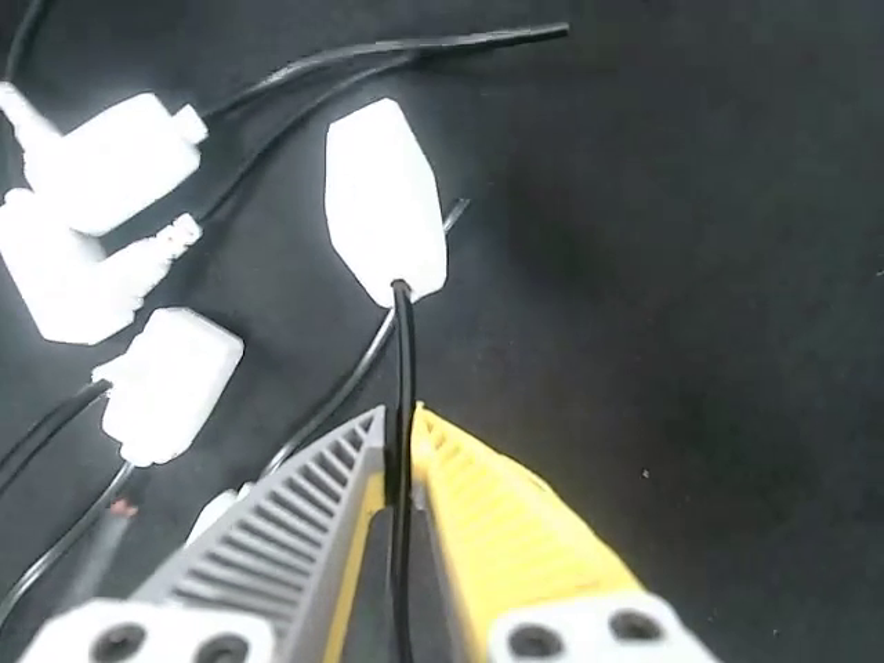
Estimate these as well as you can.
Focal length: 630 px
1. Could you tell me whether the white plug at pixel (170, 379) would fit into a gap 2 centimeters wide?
no
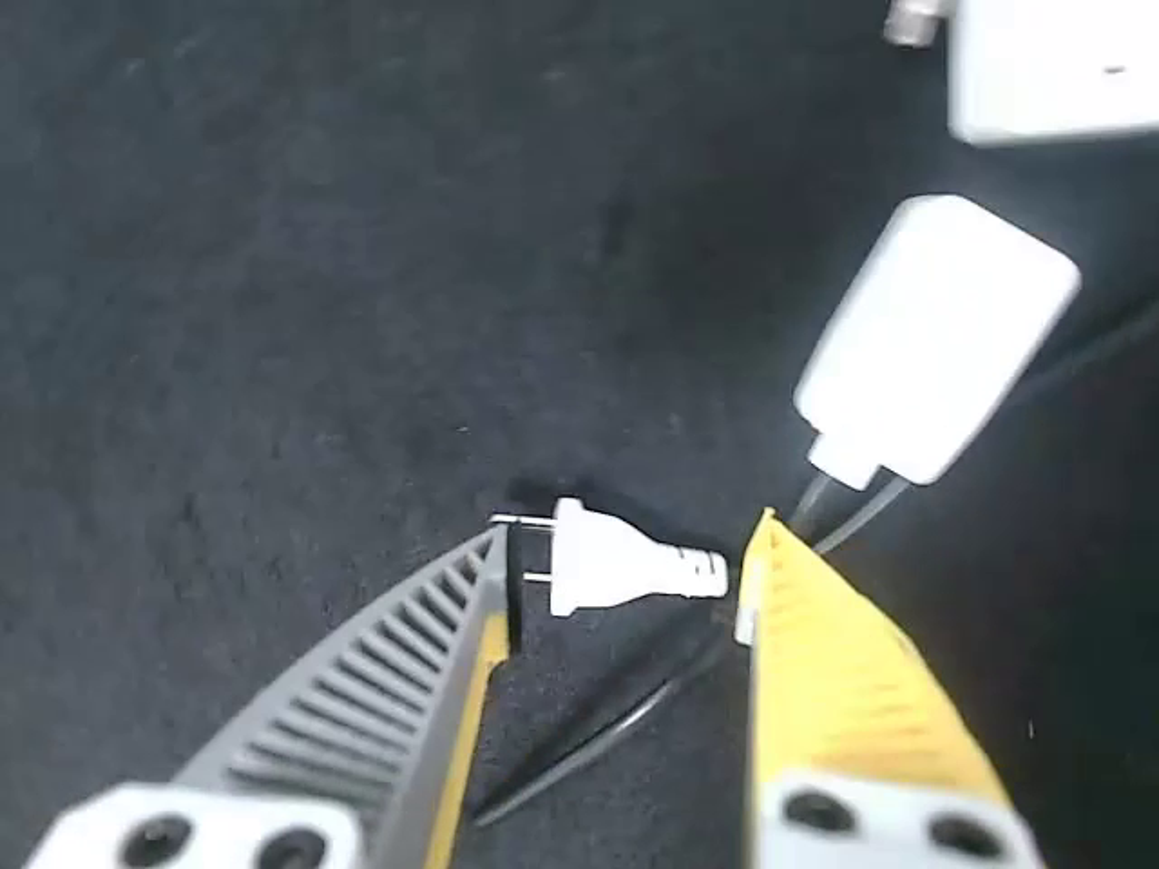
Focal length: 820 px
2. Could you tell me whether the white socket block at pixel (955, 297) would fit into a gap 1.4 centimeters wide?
no
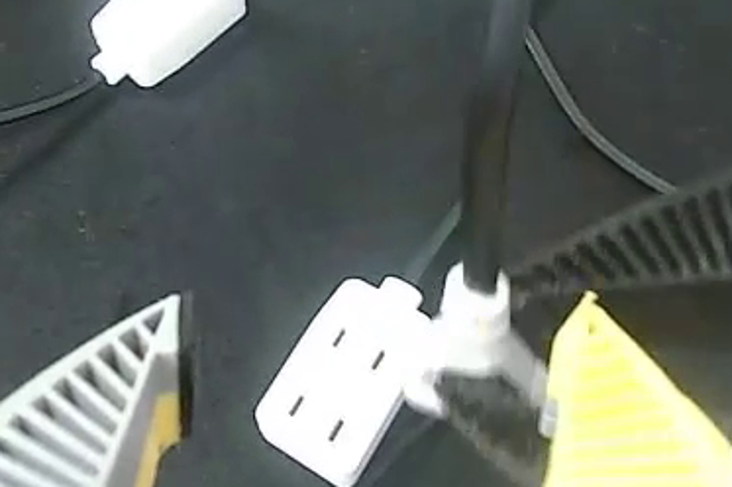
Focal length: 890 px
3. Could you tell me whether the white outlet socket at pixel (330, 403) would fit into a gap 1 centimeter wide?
no
